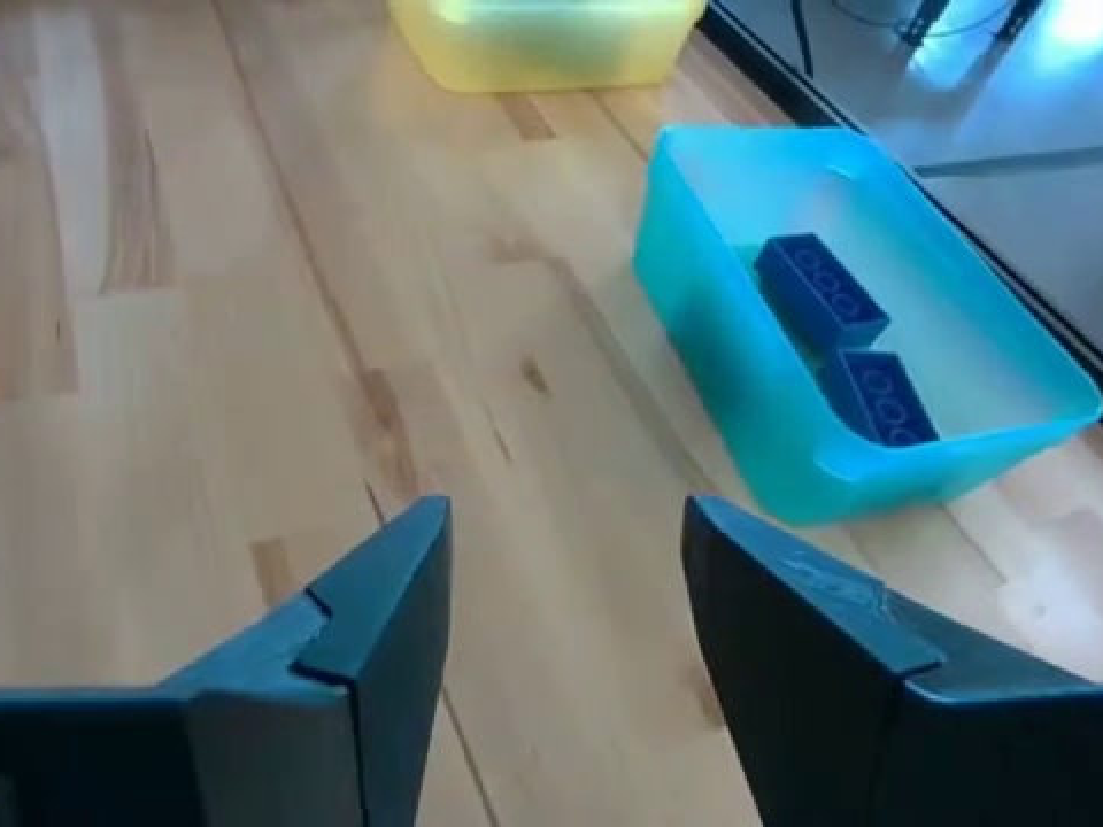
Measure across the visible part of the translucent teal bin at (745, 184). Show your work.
Actual size ≈ 13.7 cm
Opposite edges: (692, 376), (958, 234)
Apparent size = √((958 − 692)² + (376 − 234)²) = 302 px
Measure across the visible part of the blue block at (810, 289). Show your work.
Actual size ≈ 6.9 cm
Opposite edges: (767, 243), (862, 346)
Apparent size = √((862 − 767)² + (346 − 243)²) = 140 px
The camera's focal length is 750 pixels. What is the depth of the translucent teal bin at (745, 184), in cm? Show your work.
Depth = focal length × actual size ÷ apparent size = 750 × 13.7 ÷ 302 = 34.0 cm
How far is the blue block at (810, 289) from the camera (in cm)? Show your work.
Depth = focal length × actual size ÷ apparent size = 750 × 6.9 ÷ 140 = 37.0 cm
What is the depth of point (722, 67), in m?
0.541
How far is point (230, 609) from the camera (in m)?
0.236
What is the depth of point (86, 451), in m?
0.260
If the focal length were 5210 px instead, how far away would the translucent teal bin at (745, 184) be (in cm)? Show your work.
Depth = focal length × actual size ÷ apparent size = 5210 × 13.7 ÷ 302 = 236.3 cm
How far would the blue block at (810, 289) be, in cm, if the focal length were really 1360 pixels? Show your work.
Depth = focal length × actual size ÷ apparent size = 1360 × 6.9 ÷ 140 = 67.0 cm
